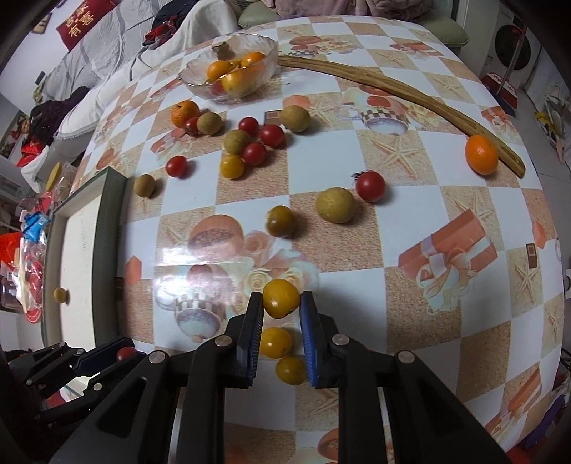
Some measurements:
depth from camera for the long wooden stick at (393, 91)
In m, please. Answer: Looks like 0.173 metres.
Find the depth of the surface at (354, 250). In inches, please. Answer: It's roughly 5.9 inches from the lens.
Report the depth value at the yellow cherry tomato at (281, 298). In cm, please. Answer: Close to 11.4 centimetres.
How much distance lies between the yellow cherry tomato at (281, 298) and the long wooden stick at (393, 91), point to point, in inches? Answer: Estimated: 9.4 inches.
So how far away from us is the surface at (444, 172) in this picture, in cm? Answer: 14.8 centimetres.
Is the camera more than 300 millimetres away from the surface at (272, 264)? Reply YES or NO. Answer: NO.
